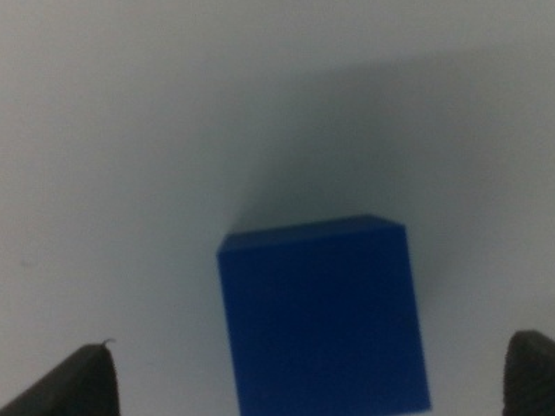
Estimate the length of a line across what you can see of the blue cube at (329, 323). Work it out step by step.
Real size: about 4.8 cm
Endpoints: (228, 338), (417, 311)
Size in the image = sqrt((417 - 228)^2 + (338 - 311)^2) = 191 px
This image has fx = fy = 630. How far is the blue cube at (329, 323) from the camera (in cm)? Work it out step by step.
Distance = focal length * real size / size in the image = 630 * 4.8 / 191 = 15.8 cm
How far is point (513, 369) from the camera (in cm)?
11.4
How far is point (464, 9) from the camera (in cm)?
20.5
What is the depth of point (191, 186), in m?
0.20
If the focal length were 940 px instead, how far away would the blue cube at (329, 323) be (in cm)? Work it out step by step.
Distance = focal length * real size / size in the image = 940 * 4.8 / 191 = 23.6 cm
